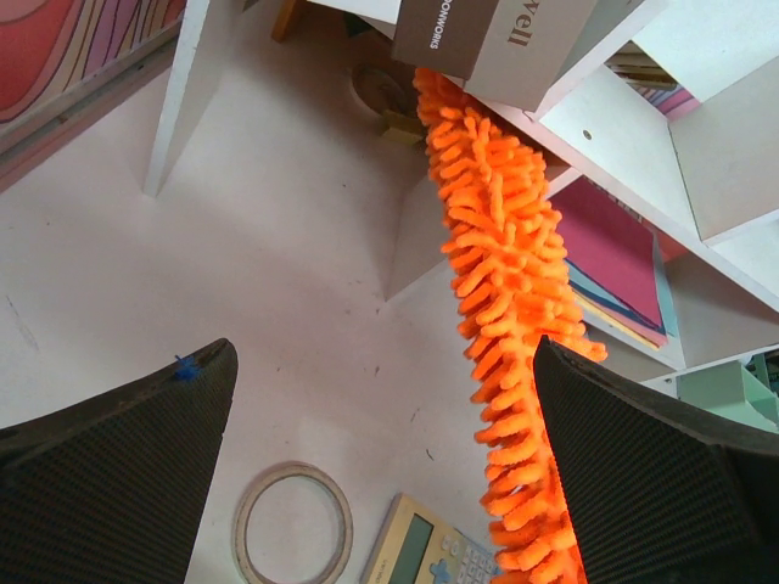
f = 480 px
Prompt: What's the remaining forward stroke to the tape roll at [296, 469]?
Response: That'd be 50 mm.

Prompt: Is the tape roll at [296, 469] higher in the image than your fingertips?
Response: No.

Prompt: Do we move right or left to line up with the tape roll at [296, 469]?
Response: Going by the photo, left.

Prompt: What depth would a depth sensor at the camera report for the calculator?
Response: 388 mm.

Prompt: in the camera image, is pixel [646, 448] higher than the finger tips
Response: No.

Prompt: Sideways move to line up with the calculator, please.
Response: For the calculator: 25 mm to the right.

